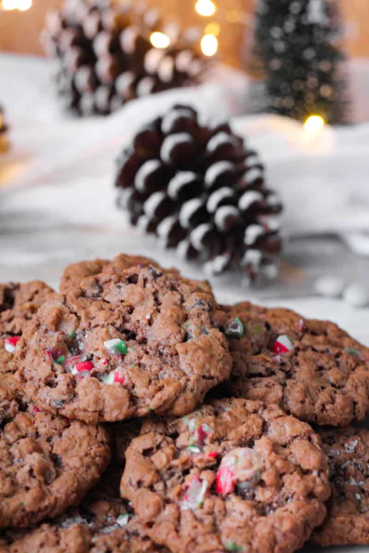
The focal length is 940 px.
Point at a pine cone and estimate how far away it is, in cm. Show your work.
Position in the image: (202, 193)
Endpoints: (137, 133), (276, 266)
Size in the image = sqrt((276 - 137)^2 + (266 - 133)^2) = 192 px
Real size ≈ 9.0 cm
Depth = focal length * real size / size in the image = 940 * 9.0 / 192 = 44.1 cm
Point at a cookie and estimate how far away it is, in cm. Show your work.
Position in the image: (124, 348)
Endpoints: (19, 363), (223, 335)
Size in the image = sqrt((223 - 19)^2 + (363 - 335)^2) = 206 px
Real size ≈ 6.9 cm
Depth = focal length * real size / size in the image = 940 * 6.9 / 206 = 31.5 cm
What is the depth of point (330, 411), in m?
0.317
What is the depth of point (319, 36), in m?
0.543
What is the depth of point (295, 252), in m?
0.473
